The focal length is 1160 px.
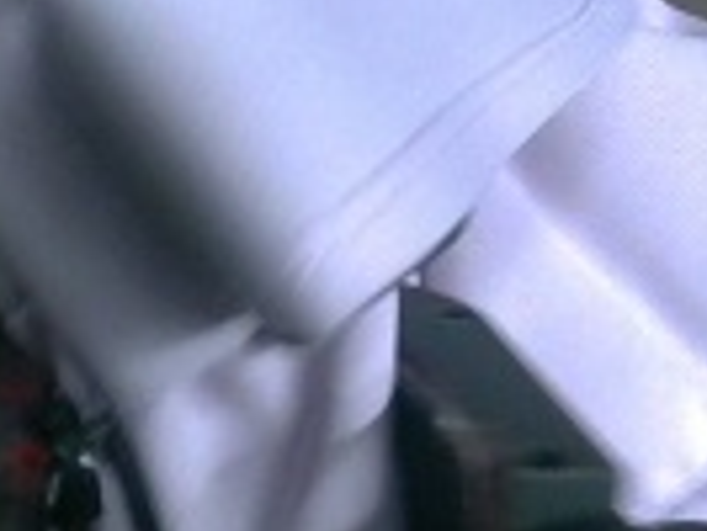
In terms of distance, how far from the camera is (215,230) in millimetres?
81

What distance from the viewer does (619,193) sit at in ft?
0.440

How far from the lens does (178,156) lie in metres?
0.081

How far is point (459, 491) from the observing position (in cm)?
8.1

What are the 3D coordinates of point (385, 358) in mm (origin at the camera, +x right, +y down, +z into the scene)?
(2, 7, 92)

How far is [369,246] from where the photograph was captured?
0.082m

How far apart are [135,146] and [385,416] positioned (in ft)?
0.092

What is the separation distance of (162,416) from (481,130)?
3.1 cm

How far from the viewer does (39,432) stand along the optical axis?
8.4 centimetres

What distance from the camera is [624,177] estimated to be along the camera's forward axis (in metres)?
0.136

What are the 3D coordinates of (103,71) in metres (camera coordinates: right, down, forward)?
(-0.018, -0.014, 0.081)

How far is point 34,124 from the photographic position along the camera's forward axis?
0.086 meters

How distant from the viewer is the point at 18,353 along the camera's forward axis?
91mm

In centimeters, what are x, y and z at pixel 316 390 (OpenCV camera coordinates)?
(-0.3, 1.0, 9.0)
